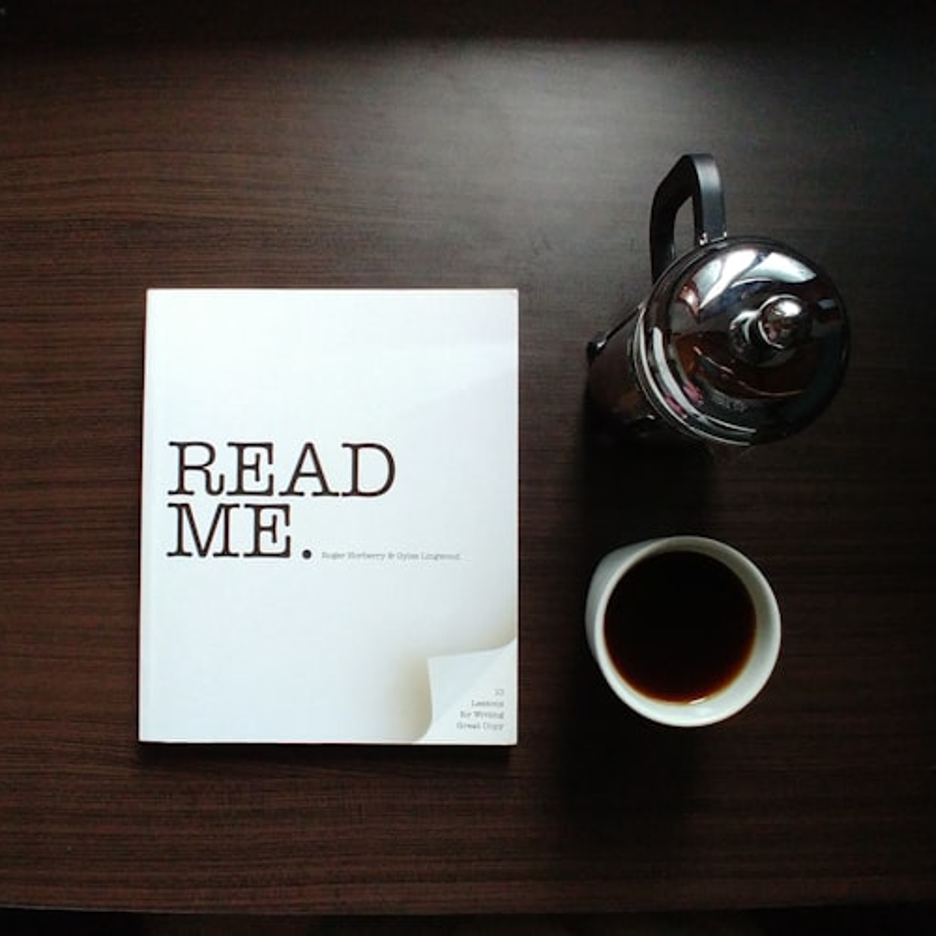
Tell me how far it is between the black handle seen at [671, 203] and the white ceramic cup seen at [744, 671]. (Unit: centimeters) Roughly is fine. Answer: 21 centimetres
Tell me how far it is between the coffee cup seen at [682, 629] and the metal carafe seen at [719, 334]. (Unit: centimeters) Roughly is fine. Answer: 15 centimetres
Tell me how far it is between pixel [547, 644] and the book cover seen at [328, 515]. (Unit: centimeters) Roughly is fine. Answer: 13 centimetres
Tell me how far it is between pixel [427, 135] and pixel [19, 719]. (Unit: centimeters) Roughly is fine. Answer: 36 centimetres
between the book cover and the metal carafe which is further from camera Answer: the book cover
Please report the distance between the lens and the coffee cup seen at [682, 629]. (Unit: centimeters) Roughly is fine. Answer: 50 centimetres
How far away from the viewer does the white ceramic cup seen at [744, 671] sit? (Unit: centimeters) Roughly is fine. Answer: 48 centimetres
What's the camera depth reading for the black handle? (Unit: centimeters) Roughly is fine. Answer: 47 centimetres
